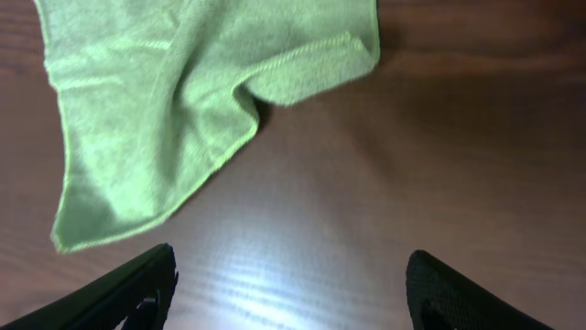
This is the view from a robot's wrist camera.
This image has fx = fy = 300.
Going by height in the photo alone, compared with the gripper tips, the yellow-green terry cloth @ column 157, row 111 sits higher.
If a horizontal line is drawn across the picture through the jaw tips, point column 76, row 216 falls above it.
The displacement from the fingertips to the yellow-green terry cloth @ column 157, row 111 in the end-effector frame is 8.8 cm to the left, 2.1 cm up and 12.0 cm forward.
